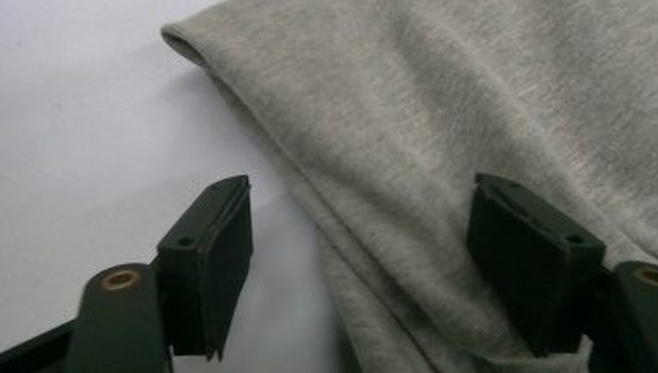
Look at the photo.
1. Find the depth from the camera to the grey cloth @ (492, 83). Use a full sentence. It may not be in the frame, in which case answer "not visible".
The grey cloth @ (492, 83) appears at a camera distance of 0.094 m.
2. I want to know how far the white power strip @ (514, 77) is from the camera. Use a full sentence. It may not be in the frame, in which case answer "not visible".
not visible
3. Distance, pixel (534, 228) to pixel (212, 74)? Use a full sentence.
The distance separating pixel (534, 228) and pixel (212, 74) is roughly 0.107 m.
